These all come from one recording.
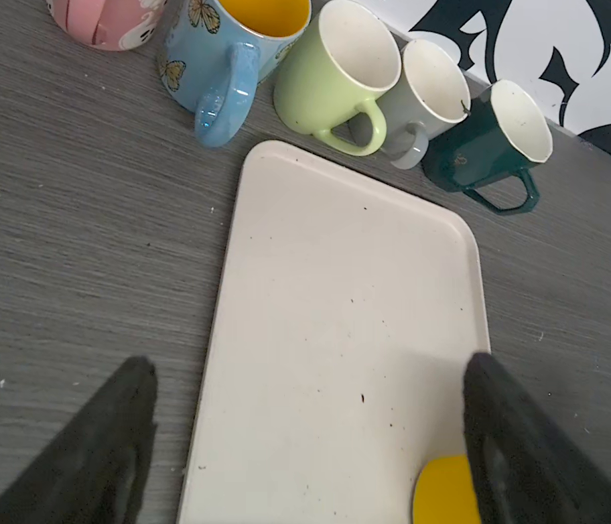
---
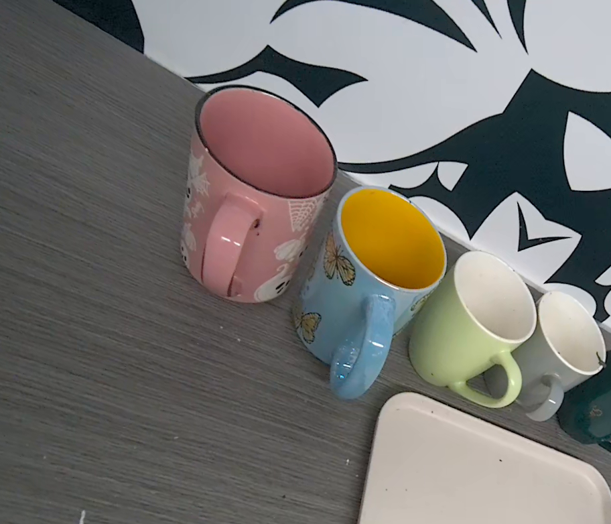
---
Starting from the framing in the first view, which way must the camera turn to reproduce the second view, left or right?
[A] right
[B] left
B
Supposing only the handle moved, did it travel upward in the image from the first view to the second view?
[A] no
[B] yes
A
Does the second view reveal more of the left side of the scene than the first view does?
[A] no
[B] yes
B
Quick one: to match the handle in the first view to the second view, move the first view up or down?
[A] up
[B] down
B
